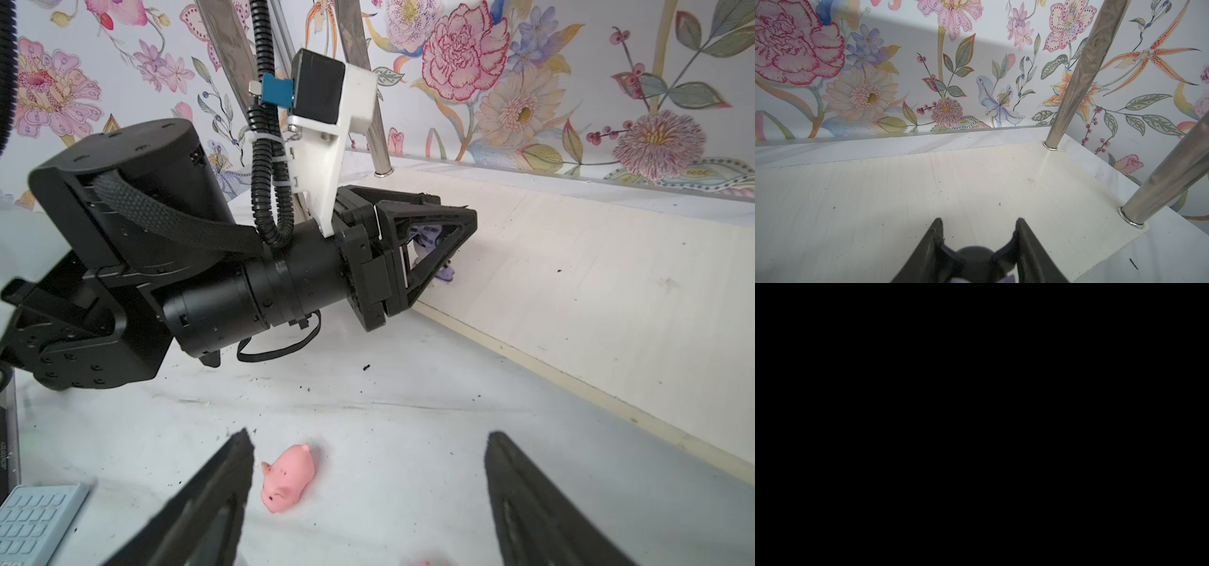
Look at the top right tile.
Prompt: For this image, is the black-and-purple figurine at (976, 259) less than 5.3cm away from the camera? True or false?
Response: false

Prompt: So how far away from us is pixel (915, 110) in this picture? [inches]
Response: It's roughly 16.3in from the lens.

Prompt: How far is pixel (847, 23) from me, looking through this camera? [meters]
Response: Close to 0.288m.

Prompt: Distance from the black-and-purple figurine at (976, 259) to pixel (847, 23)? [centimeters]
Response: Just about 40.2cm.

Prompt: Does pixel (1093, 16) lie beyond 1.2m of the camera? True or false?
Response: false

